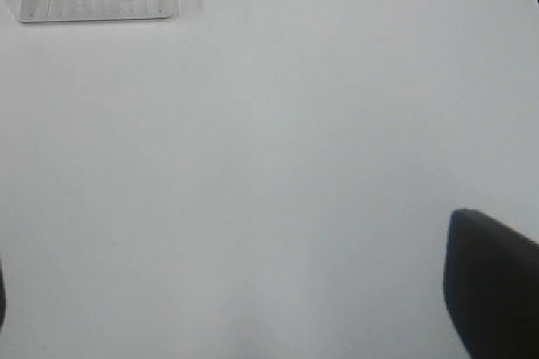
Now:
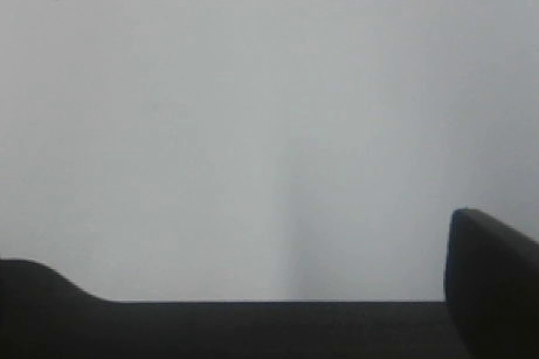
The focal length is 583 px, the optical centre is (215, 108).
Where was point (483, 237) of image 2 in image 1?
on the gripper
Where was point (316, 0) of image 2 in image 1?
[227, 95]
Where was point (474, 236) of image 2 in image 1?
on the gripper
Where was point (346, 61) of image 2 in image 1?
[256, 145]
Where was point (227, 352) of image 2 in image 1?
out of view
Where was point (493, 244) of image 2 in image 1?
on the gripper
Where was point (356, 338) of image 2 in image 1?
out of view
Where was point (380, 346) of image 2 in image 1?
out of view
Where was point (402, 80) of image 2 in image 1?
[308, 160]
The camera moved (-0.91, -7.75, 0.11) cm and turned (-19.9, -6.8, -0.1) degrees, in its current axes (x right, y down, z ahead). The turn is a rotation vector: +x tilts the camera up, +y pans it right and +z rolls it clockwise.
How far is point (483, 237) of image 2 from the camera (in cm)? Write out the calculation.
In image 1: it moves with the camera, so can't triangulate
Depth ≈ 10.4 cm
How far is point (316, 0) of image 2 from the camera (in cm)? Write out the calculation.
In image 1: (227, 95)
Lens distortion: small
Corrected for the turn = (227, 95) rotated by (19.9, 6.8, 0.1) degrees = (301, -119)
Disparity in y = -119 − 0 = -119 px
Pixels from centre = -119 − 108 = -227 px
Depth = (focal length × move down − pixels from centre × move ahead) ÷ disparity = (583 × (-7.75) − (-227) × 0.11) ÷ (-119) = (-4518.25 − (-24.97)) ÷ (-119) = -4493.28 ÷ (-119) = 37.8 cm
